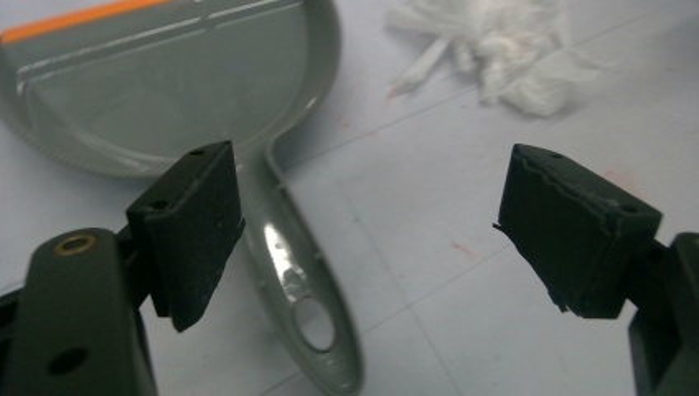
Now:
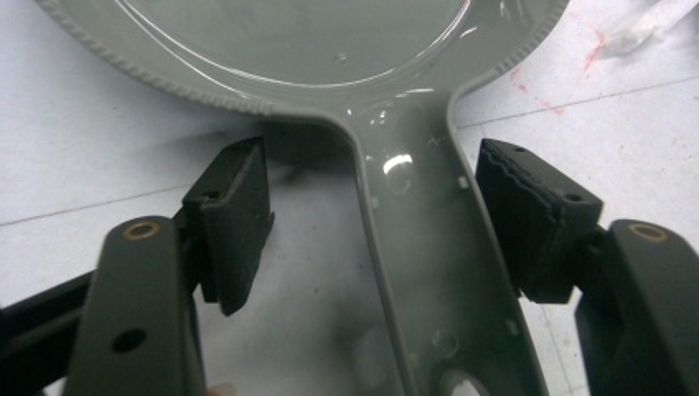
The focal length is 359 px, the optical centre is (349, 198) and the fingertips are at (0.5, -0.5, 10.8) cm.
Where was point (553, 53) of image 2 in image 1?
[363, 100]
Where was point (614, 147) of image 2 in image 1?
[412, 148]
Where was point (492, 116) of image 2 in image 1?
[327, 147]
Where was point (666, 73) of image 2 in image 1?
[441, 95]
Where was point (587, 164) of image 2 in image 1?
[396, 162]
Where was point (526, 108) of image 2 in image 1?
[350, 137]
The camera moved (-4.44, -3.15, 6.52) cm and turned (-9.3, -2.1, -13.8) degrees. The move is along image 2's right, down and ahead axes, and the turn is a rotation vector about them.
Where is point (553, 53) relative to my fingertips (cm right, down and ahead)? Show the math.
Same point in image 1: (363, 100)
Lens distortion: small
With the camera's turn undone = (363, 100) rotated by (9.3, 2.1, 13.8) degrees = (409, 42)
Shift in x = 409 − 553 = -144 px
Pixels from centre = 409 − 349 = 60 px
Depth = (focal length × move right − pixels from centre × move ahead) / shift = (359 × (-4.44) − 60 × 6.52) / (-144) = (-1593.96 − 391.2) / (-144) = -1985.16 / (-144) = 13.8 cm
Right of the camera = (x − centre x) × depth / focal length = (553 − 349) × 13.8 / 359 = 7.8 cm
Down from the camera = (y − centre y) × depth / focal length = (53 − 198) × 13.8 / 359 = -5.6 cm
Offset = (right, down, depth) − fingertips = (7.8, -5.6, 13.8) − (0.5, -0.5, 10.8) = (7.3, -5.1, 3.0) cm
Would the fingertips close on that exact spot? no
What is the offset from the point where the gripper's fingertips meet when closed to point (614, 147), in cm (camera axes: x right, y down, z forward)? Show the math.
Same point in image 1: (412, 148)
Lens distortion: small
With the camera's turn undone = (412, 148) rotated by (9.3, 2.1, 13.8) degrees = (446, 106)
Shift in x = 446 − 614 = -168 px
Pixels from centre = 446 − 349 = 97 px
Depth = (focal length × move right − pixels from centre × move ahead) / shift = (359 × (-4.44) − 97 × 6.52) / (-168) = (-1593.96 − 632.44) / (-168) = -2226.4 / (-168) = 13.3 cm
Right of the camera = (x − centre x) × depth / focal length = (614 − 349) × 13.3 / 359 = 9.8 cm
Down from the camera = (y − centre y) × depth / focal length = (147 − 198) × 13.3 / 359 = -1.9 cm
Offset = (right, down, depth) − fingertips = (9.8, -1.9, 13.3) − (0.5, -0.5, 10.8) = (9.3, -1.4, 2.5) cm
Would the fingertips close on that exact spot? no
